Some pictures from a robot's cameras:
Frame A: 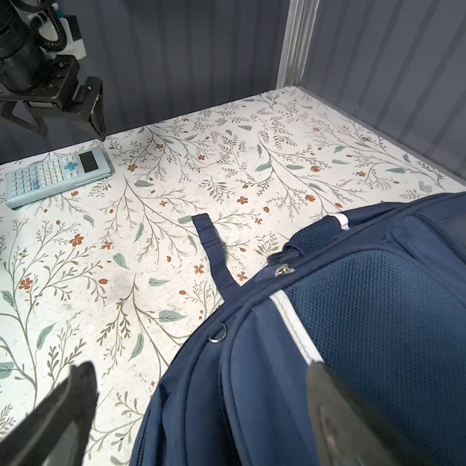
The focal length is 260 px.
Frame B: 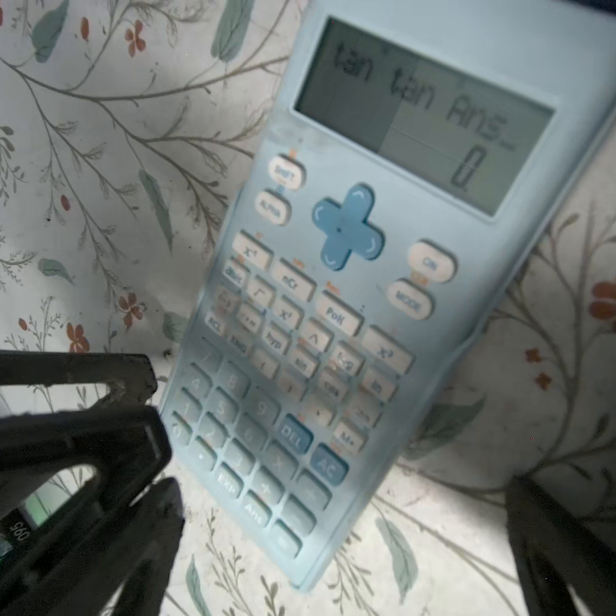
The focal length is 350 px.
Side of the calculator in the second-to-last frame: left.
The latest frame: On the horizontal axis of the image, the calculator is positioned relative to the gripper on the right.
